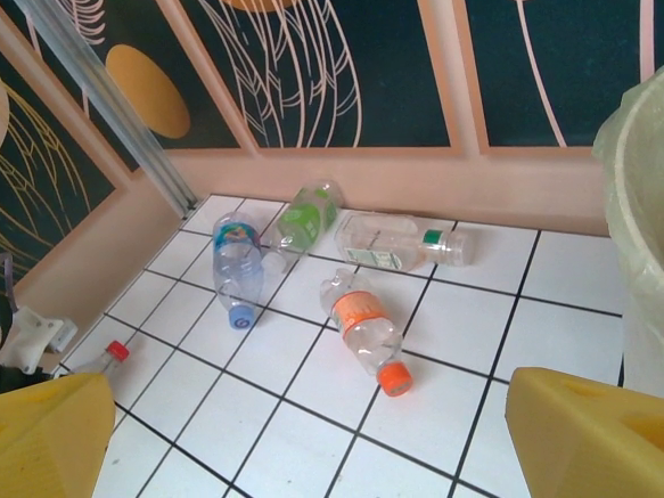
(1) Seen from the wrist camera, if the gripper carried a box over to the orange-capped at (366,333), which way would the gripper move, left or right?
a. left b. right
Solution: b. right
(2) If the orange-capped at (366,333) slid a bit rightward in the camera's view, would the room between it and the gripper become smaller or larger?
a. larger b. smaller
Solution: a. larger
